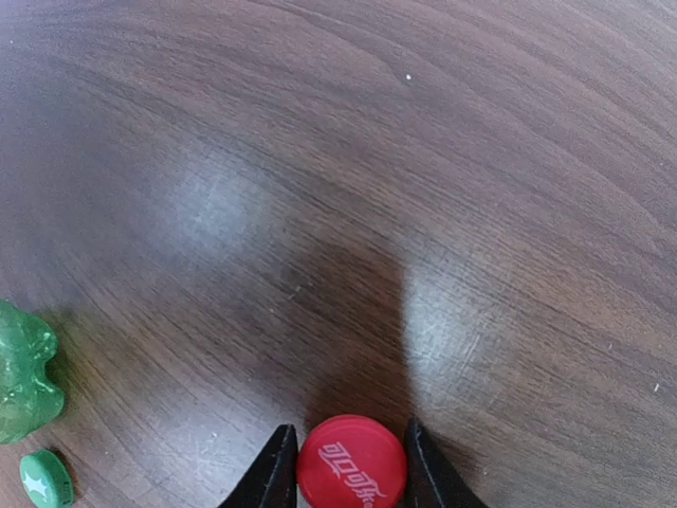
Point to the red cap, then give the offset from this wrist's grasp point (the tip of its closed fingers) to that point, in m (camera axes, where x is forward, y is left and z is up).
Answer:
(352, 463), offset (-0.010, -0.001, 0.000)

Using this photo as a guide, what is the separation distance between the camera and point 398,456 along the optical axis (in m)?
0.086

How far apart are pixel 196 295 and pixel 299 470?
0.217ft

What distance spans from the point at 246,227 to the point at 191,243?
0.022 m

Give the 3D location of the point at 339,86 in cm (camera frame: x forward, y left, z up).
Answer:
(12.4, 0.2, 6.2)

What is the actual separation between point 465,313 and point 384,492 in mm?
58

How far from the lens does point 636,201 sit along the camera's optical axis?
104mm

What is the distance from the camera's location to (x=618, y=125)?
10.9 cm

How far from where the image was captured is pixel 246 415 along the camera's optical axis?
4.18 inches

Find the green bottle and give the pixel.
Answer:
[23,370]

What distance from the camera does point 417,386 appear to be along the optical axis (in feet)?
0.336

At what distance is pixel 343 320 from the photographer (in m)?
0.109

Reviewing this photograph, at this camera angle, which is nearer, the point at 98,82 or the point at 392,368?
the point at 392,368

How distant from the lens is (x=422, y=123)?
0.118m

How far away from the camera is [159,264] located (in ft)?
0.391

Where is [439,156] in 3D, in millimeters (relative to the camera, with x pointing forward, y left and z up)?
(115, -32, 32)

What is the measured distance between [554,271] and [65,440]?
0.208 metres

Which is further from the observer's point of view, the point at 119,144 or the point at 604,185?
the point at 119,144
